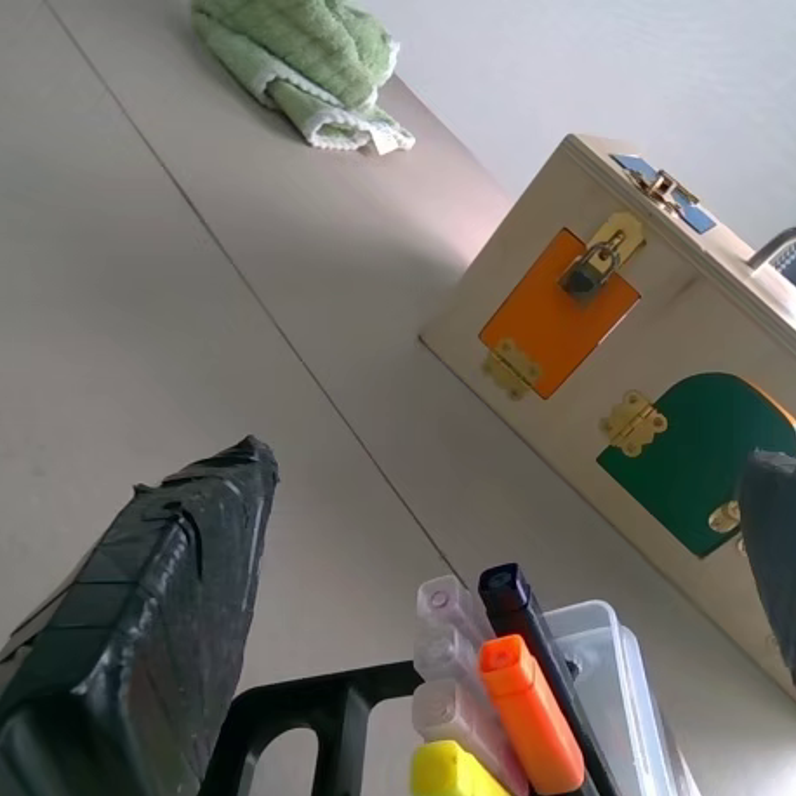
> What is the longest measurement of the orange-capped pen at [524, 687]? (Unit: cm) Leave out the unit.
2.7
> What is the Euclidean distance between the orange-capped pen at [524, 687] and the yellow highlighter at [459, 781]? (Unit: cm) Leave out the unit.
1.6
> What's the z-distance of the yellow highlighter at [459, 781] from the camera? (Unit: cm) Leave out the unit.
9.6
